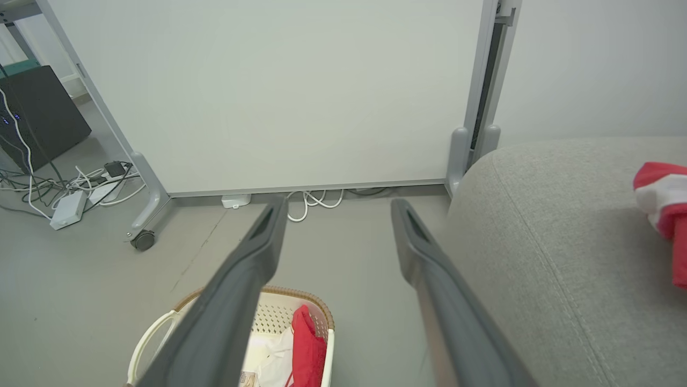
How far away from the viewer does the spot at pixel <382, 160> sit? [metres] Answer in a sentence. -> The distance from the camera to the spot at pixel <382, 160> is 0.758 m.
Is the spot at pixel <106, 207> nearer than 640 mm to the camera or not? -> No
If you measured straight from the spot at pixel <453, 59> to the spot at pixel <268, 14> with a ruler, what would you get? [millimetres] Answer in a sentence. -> A string stretched from the spot at pixel <453, 59> to the spot at pixel <268, 14> would measure 416 mm.
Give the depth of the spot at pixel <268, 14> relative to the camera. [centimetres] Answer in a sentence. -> The spot at pixel <268, 14> has a depth from the camera of 55.0 cm.
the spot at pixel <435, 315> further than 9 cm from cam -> No
